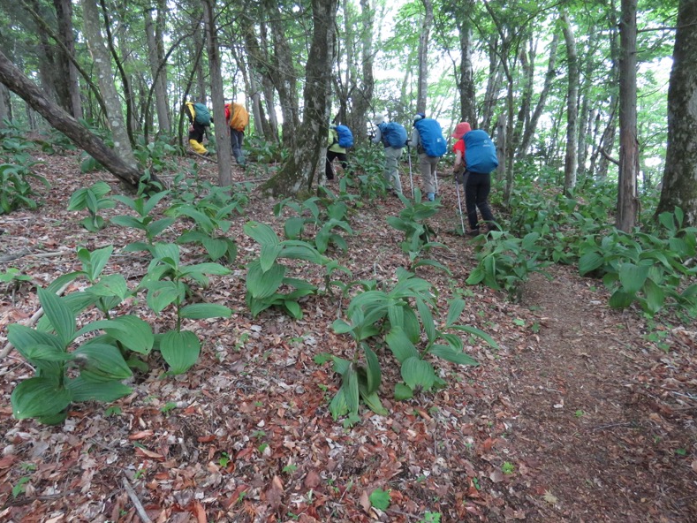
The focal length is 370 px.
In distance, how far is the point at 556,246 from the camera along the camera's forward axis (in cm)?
632

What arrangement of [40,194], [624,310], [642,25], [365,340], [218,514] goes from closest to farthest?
[218,514] → [365,340] → [624,310] → [40,194] → [642,25]

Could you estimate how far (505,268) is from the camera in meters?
5.19

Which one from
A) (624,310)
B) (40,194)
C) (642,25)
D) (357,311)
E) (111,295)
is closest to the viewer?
(111,295)

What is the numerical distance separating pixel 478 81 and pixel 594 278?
36.9 feet

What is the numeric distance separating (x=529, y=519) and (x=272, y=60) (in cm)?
1047

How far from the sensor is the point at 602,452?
2.76 meters

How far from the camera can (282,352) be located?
3156 millimetres

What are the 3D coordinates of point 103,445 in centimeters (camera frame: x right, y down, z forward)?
(-140, 106, 214)

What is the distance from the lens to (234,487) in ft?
7.03

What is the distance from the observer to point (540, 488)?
8.19 ft

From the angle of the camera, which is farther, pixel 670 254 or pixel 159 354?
pixel 670 254

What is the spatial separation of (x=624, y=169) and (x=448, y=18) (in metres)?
4.51

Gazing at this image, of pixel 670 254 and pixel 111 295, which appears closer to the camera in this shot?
pixel 111 295

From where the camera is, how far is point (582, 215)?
7692mm

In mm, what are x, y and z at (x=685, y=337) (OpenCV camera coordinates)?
(3636, 822, 3981)

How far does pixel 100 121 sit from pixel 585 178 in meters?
17.9

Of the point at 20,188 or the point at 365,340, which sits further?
the point at 20,188

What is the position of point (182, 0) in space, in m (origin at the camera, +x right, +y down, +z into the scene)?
(-3.04, -4.78, 6.77)

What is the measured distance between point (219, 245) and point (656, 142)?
1619 centimetres

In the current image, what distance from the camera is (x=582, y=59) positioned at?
27.1 ft

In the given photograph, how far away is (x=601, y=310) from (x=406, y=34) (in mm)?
13460

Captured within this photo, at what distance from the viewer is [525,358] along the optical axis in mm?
3819
